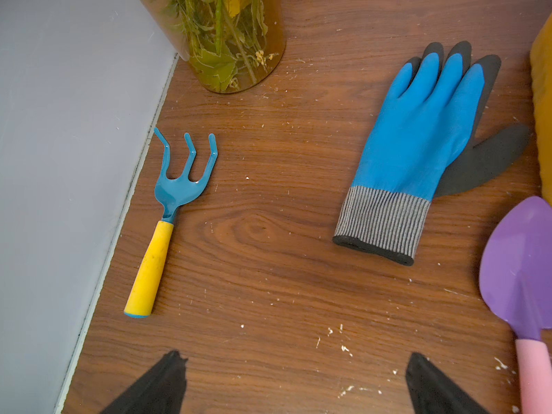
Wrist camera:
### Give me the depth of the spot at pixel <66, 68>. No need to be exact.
About 31 cm.

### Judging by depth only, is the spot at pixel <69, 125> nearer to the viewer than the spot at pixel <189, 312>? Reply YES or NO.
NO

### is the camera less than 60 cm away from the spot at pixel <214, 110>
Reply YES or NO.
YES

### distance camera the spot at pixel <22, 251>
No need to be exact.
It's 27 cm away.

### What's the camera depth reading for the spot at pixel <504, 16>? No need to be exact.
It's roughly 28 cm from the lens.

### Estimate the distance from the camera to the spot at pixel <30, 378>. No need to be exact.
Roughly 27 cm.

